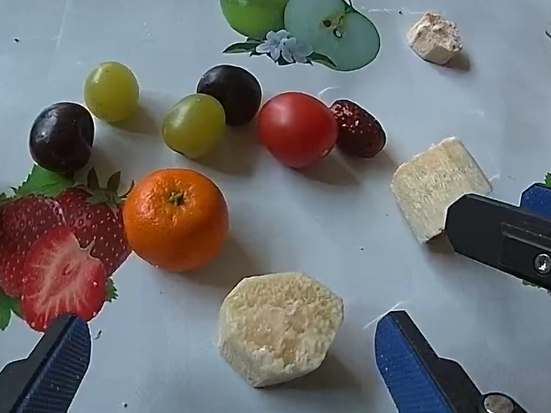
(1) Seen from the camera, which is farther off, the small orange at [176, 217] or the apple at [316, 15]?
a) the small orange
b) the apple
Solution: b)
(2) Set the gripper width for the small orange at [176, 217]: how wide is it?
a) 34 mm
b) 16 mm
Solution: a)
